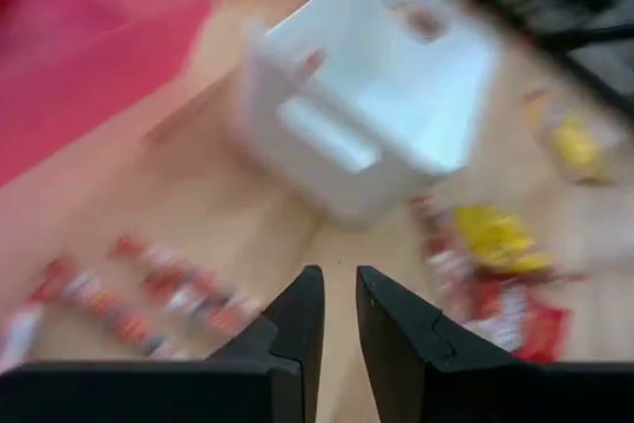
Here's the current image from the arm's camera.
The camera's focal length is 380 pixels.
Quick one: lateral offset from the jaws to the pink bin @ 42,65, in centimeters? Roughly 11.4 cm to the left.
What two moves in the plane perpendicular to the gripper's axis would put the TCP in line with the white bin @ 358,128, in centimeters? Shift 1.6 cm to the right and 3.1 cm up.
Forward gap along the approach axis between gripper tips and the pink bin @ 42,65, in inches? About 2.5 in.
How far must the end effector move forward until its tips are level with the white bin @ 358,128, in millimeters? Roughly 99 mm ahead of the tips.
